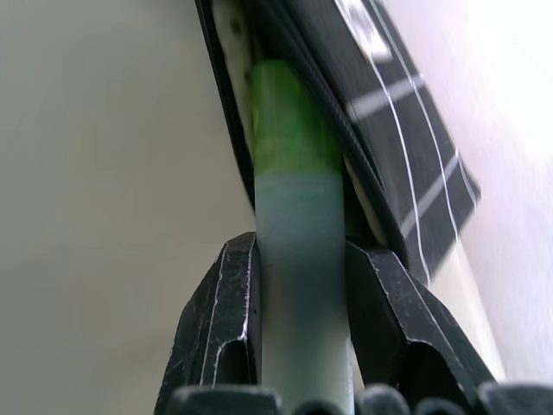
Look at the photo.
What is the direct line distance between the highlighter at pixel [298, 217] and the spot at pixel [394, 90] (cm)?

6.9

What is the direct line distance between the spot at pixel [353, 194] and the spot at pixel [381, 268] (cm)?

2.4

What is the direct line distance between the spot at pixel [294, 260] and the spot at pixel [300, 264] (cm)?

0.2

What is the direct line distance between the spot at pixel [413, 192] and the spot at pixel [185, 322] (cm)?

7.9

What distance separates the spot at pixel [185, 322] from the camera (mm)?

62

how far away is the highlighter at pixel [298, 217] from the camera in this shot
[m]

0.086

